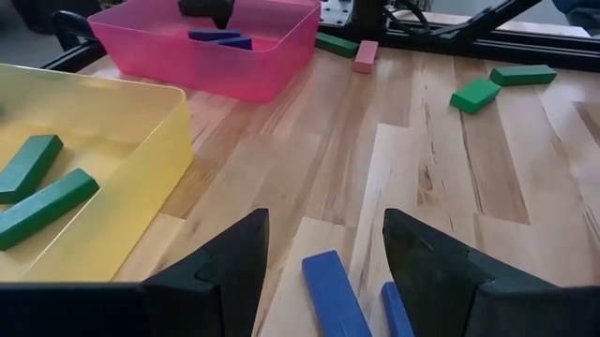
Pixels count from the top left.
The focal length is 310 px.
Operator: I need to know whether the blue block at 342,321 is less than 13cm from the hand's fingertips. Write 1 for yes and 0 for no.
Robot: 1
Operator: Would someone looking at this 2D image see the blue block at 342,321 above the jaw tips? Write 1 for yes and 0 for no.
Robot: 0
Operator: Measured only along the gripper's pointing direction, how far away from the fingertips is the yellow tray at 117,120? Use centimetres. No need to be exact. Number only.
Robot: 20
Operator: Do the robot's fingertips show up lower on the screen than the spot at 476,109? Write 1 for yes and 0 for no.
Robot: 1
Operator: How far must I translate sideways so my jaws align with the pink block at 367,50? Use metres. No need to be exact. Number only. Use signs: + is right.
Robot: +0.08
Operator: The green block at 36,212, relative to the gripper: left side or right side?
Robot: left
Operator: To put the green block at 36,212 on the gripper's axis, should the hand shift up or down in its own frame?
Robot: down
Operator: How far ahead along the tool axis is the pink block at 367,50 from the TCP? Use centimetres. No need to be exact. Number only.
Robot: 37
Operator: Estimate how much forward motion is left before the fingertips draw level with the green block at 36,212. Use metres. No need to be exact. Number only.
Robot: 0.10
